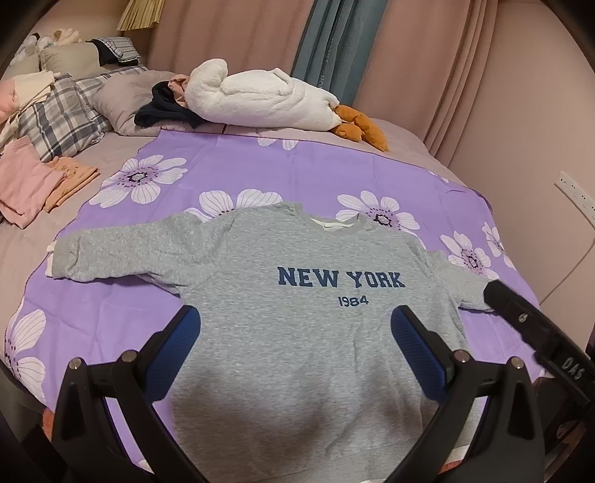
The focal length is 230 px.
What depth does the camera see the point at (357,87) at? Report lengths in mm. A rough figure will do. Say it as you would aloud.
One thousand one hundred sixty-seven millimetres.
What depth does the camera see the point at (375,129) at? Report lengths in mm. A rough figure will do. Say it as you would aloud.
Eight hundred eight millimetres.
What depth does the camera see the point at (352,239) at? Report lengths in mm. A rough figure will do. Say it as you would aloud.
Four hundred twenty-two millimetres.
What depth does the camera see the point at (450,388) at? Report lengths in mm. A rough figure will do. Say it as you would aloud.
Fifty-three millimetres.
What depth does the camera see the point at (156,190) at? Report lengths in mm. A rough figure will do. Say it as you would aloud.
Four hundred two millimetres.
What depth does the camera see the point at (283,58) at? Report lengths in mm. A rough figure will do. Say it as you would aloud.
One thousand twenty-eight millimetres.
